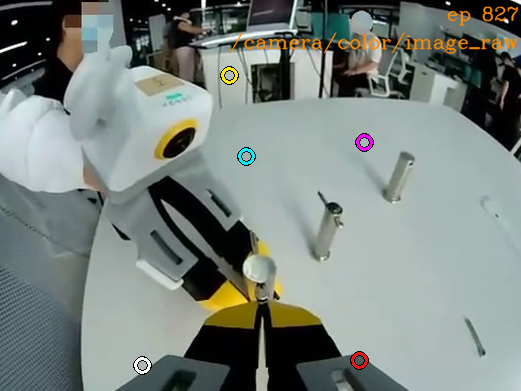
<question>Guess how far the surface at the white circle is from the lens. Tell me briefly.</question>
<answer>About 121 millimetres from the camera.</answer>
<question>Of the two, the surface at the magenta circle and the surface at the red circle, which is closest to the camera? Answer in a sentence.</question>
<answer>It looks like the surface at the red circle is nearer.</answer>
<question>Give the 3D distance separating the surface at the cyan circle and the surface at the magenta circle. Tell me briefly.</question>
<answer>Around 214 millimetres.</answer>
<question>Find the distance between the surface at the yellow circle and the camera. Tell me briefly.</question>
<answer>Estimated at 1760 millimetres.</answer>
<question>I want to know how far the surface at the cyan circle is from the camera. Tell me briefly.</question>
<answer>332 millimetres or so.</answer>
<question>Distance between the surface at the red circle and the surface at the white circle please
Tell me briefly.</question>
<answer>About 165 millimetres, straight-line.</answer>
